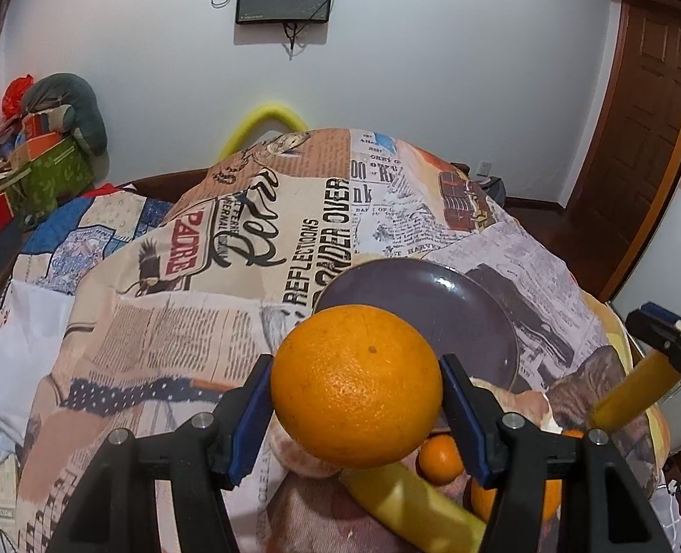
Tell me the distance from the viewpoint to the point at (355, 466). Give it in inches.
3

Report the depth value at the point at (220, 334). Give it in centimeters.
25

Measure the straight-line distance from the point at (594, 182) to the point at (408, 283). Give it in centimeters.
223

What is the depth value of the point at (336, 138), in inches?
25

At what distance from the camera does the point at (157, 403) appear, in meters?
0.19

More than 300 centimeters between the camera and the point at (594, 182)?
no

